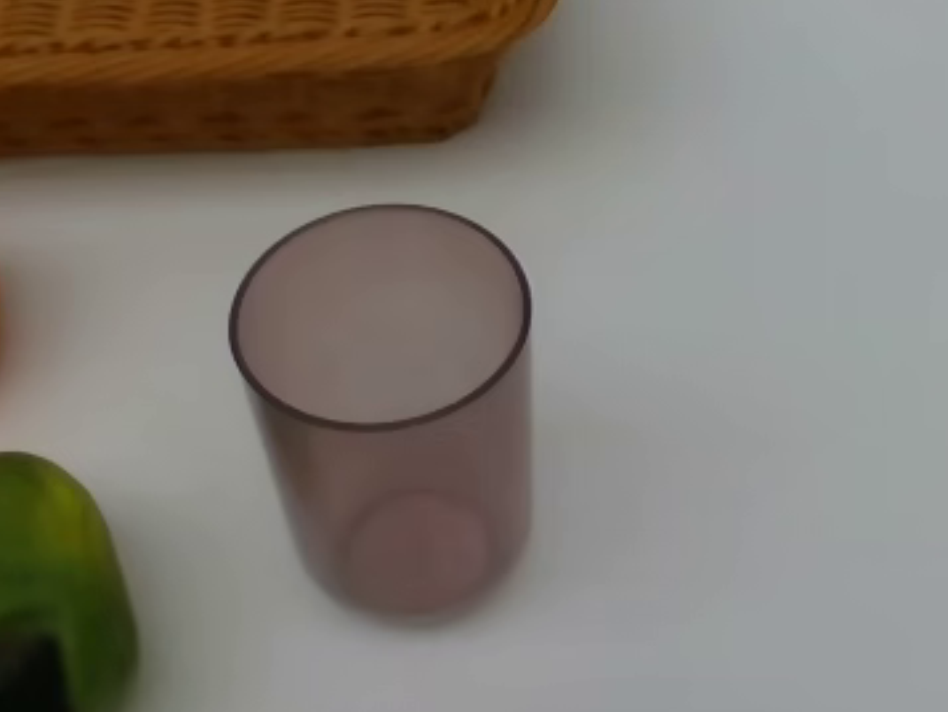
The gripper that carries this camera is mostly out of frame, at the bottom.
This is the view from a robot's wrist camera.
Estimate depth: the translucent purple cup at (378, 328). About 0.408 metres from the camera.
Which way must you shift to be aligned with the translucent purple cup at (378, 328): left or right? Left, I think.
